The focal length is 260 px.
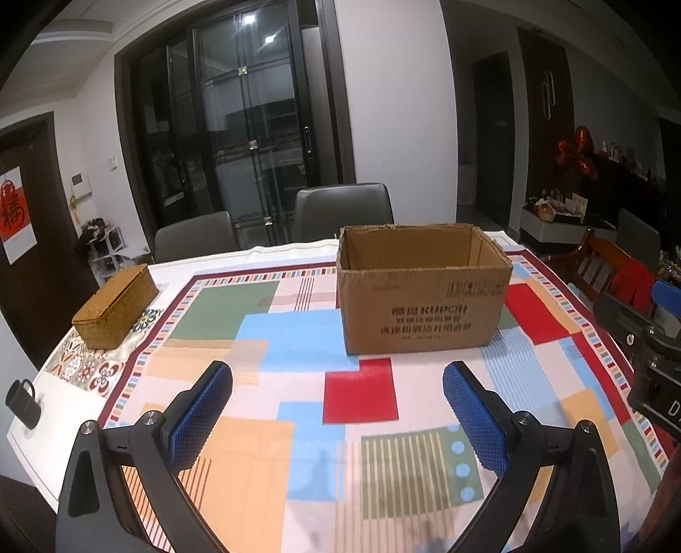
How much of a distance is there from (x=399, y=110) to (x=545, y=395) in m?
1.397

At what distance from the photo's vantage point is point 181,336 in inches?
18.68

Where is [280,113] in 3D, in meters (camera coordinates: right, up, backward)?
(-0.334, 1.025, -1.256)

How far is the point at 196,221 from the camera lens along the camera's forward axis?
2.834ft

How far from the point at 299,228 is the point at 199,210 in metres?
1.103

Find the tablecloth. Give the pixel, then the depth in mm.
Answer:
[271, 468], 252 mm

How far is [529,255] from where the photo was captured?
0.601m

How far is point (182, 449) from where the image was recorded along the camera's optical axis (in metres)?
0.062

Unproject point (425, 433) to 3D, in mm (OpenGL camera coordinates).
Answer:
(107, -176, -273)

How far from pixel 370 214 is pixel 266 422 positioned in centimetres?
84.5

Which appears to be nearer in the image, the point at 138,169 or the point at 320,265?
the point at 320,265

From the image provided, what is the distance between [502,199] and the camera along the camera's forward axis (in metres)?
2.519

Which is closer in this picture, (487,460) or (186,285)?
(487,460)

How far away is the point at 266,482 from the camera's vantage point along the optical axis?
236 millimetres

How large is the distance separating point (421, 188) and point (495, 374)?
1284 mm

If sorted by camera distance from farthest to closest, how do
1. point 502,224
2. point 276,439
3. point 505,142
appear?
point 502,224
point 505,142
point 276,439

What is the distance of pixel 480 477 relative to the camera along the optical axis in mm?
206

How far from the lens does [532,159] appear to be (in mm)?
1754
